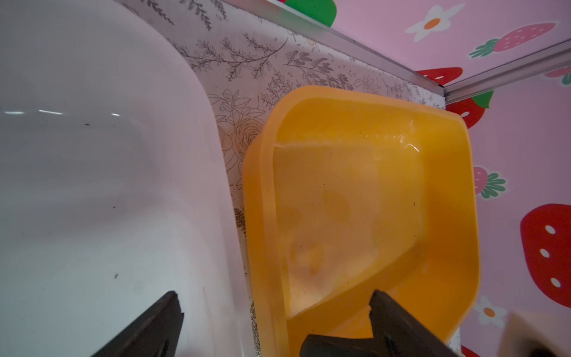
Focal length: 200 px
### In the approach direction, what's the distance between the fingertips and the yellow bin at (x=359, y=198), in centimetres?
15.1 cm more.

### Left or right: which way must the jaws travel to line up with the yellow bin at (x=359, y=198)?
Going by the photo, right.

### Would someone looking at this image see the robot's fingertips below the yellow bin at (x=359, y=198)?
Yes.

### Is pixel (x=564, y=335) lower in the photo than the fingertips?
Yes.

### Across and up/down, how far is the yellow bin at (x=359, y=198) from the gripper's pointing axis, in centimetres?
Move the gripper 10.1 cm right and 4.0 cm down.

